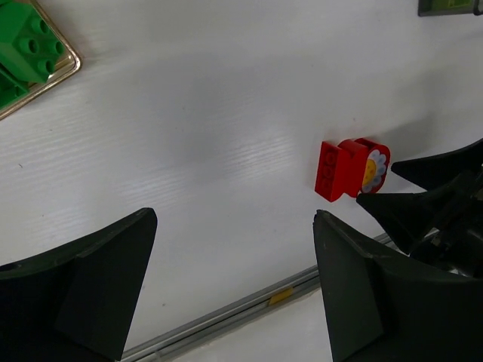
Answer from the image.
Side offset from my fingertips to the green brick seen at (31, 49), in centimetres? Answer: 11.7 centimetres left
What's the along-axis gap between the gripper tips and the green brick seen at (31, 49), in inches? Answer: 3.4 inches
